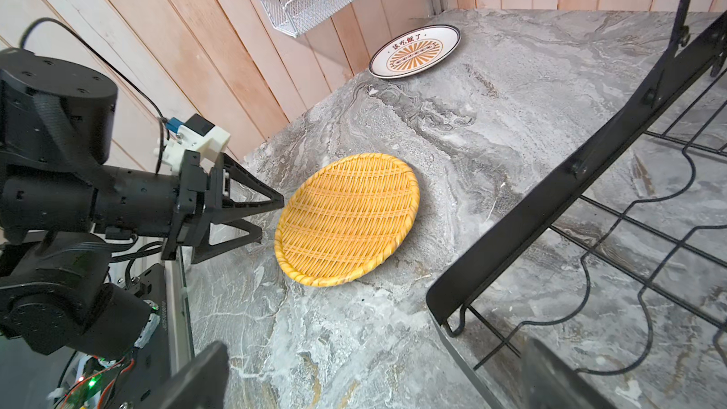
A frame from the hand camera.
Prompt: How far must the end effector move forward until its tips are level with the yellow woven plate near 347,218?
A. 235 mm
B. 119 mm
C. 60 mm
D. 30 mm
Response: A. 235 mm

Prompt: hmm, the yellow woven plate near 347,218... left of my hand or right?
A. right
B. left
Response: B. left

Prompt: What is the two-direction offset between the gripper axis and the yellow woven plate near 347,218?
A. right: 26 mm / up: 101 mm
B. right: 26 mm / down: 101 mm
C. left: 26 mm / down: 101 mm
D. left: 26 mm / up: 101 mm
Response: C. left: 26 mm / down: 101 mm

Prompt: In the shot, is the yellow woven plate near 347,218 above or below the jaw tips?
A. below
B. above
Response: B. above

